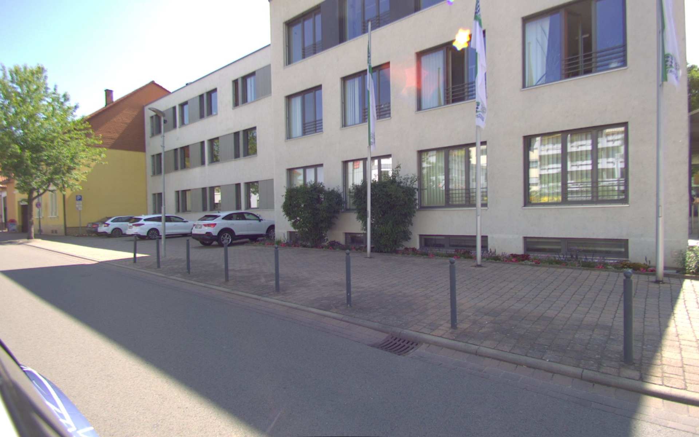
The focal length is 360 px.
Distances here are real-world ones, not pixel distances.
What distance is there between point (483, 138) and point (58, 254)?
58.7ft

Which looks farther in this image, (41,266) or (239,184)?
(239,184)

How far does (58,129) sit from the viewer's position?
75.2 feet

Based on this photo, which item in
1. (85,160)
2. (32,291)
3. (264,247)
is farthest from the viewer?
(85,160)

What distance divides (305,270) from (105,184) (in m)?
28.2

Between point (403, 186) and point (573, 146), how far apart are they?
4789 millimetres

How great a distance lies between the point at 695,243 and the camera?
806cm

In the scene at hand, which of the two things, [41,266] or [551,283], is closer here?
[551,283]

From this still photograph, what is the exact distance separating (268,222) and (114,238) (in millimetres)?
13837

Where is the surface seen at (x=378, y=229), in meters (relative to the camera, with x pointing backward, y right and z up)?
(-11.52, 1.08, -0.40)

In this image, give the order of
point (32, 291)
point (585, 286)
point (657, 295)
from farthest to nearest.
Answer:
point (32, 291) → point (585, 286) → point (657, 295)

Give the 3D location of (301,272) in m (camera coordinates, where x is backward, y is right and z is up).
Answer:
(-9.15, -1.08, -1.35)

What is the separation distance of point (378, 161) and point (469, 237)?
4.36m

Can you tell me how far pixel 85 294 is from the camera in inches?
284

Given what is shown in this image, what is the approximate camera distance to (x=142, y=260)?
12589mm

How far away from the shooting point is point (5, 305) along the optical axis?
6.39 m

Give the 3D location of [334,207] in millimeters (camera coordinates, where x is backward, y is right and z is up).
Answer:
(-13323, -346, 371)

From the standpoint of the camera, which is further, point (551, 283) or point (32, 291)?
point (32, 291)

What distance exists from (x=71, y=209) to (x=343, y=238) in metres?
25.4

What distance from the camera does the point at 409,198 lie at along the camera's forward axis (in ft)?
36.6

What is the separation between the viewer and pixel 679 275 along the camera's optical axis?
23.2ft

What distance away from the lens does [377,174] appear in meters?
11.3

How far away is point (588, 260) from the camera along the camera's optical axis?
9138 mm
